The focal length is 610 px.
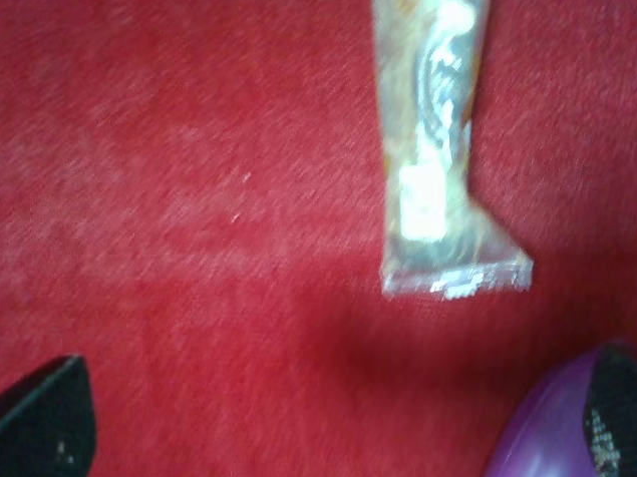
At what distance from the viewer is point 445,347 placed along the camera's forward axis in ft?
0.879

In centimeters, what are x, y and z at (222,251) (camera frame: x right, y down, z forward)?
(-4.1, 0.5, 25.8)

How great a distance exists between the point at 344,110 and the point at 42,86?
122mm

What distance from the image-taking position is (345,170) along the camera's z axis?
0.838ft

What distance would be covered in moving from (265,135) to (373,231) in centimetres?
6.1

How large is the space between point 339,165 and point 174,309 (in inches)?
3.66

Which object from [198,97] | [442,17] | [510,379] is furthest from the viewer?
[510,379]

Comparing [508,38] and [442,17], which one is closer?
[442,17]

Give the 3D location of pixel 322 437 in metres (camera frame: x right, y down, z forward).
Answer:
(0.002, 0.088, 0.271)

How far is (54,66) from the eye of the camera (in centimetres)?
24.6

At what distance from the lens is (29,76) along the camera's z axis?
0.807 ft

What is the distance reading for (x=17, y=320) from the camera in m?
0.258

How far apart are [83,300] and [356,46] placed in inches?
6.10

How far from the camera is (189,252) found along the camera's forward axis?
257 mm

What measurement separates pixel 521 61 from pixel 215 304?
0.534 feet

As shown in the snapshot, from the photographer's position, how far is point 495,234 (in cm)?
22.8

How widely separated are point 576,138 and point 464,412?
0.417 ft

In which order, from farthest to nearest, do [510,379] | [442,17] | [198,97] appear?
[510,379] > [198,97] > [442,17]

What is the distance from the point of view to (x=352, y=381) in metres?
0.268

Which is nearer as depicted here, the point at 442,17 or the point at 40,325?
the point at 442,17

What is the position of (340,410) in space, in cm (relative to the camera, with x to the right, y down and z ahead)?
(1.0, 7.6, 27.0)

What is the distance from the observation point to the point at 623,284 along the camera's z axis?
0.267m
